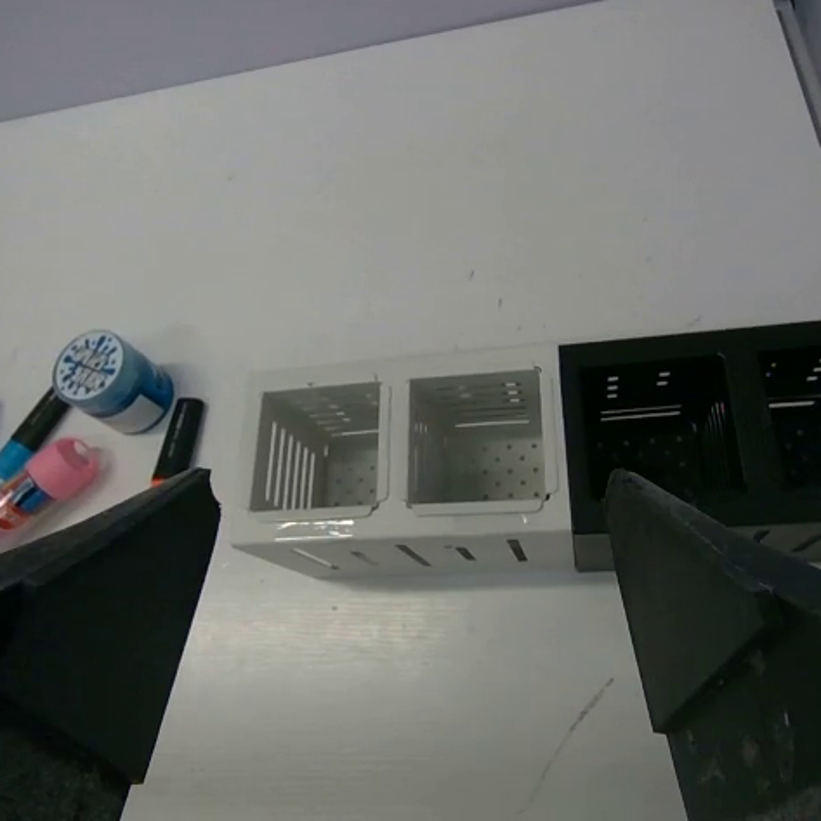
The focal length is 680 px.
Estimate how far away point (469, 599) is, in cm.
46.4
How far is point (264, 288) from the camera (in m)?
0.601
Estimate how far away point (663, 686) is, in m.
0.112
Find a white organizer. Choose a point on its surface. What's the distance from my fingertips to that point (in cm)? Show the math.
Where the fingertips would meet: at (408, 487), depth ≈ 14.9 cm
White organizer: at (398, 466), depth ≈ 37.2 cm
Ahead = object depth - fingertip depth = 37.2 - 14.9 = 22.3 cm
Right of the fingertips ≈ -1.4 cm
Down from the fingertips ≈ 1.7 cm
Straight-line distance = sqrt(ahead^2 + right^2 + down^2) = sqrt(22.3^2 + (-1.4)^2 + 1.7^2) = 22.4 cm
